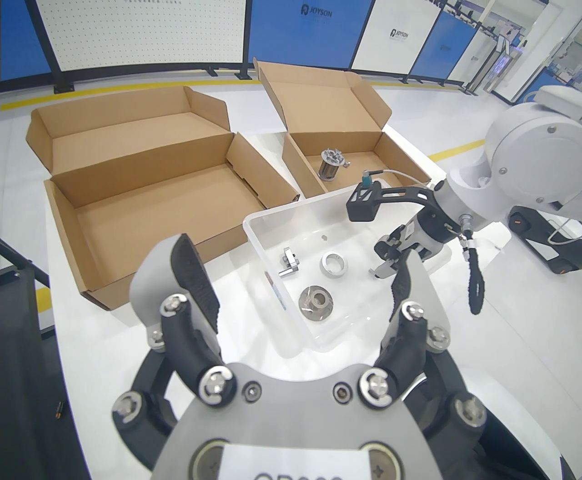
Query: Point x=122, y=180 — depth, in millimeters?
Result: Depth: 382 millimeters.
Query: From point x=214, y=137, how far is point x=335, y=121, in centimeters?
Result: Somewhere around 33.1 centimeters.
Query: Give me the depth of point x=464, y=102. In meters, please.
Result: 3.611 meters from the camera.
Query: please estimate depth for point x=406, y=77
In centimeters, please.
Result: That's 325.0 centimeters.
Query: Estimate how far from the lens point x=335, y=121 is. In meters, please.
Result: It's about 0.582 meters away.
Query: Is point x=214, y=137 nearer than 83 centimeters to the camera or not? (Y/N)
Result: Y
